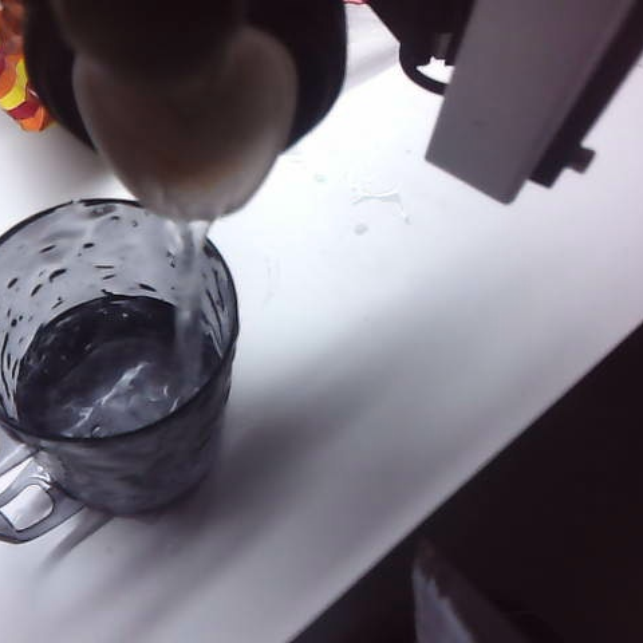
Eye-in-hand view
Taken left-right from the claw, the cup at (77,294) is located 1.8 inches to the left.
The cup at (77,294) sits 8.4 inches from the camera.
